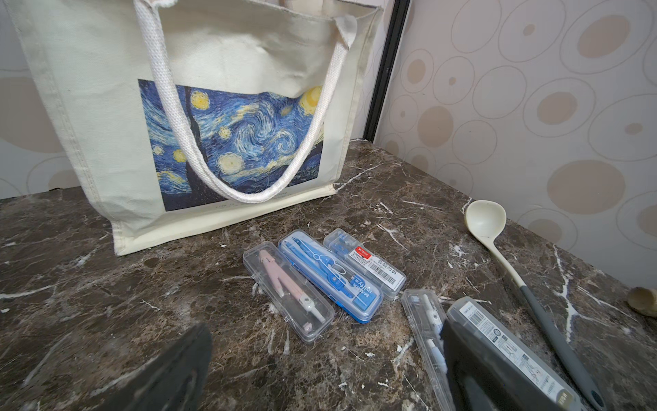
From where the picture was taken, the spot at pixel 333,72 is about 25 centimeters away.
The nearer to the camera, of the spot at pixel 121,76 and the spot at pixel 218,259, is the spot at pixel 121,76.
The scene depth at the spot at pixel 65,148 is 21 centimeters.
The estimated depth of the spot at pixel 270,18 from the camera is 20 centimeters.
distance from the spot at pixel 200,197 to the spot at pixel 121,76 is roughly 14 centimeters
The spot at pixel 200,197 has a depth from the camera of 29 centimeters.
From where the picture was taken, the spot at pixel 498,209 is about 43 centimeters away.
